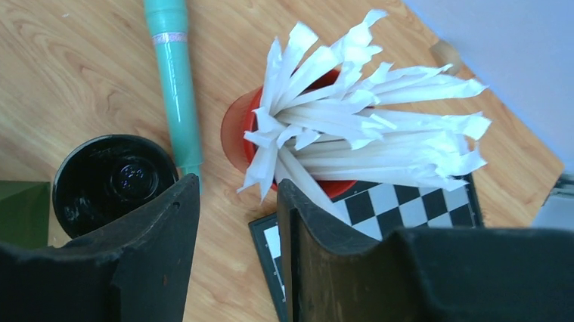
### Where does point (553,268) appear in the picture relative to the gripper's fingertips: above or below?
below

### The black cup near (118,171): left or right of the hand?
left

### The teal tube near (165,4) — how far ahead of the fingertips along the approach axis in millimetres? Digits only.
233

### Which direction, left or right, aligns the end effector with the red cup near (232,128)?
left

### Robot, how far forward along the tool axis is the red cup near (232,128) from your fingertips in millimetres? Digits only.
155

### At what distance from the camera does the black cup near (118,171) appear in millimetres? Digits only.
320

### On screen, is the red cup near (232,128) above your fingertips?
yes

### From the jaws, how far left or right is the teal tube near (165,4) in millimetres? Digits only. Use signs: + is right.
-80

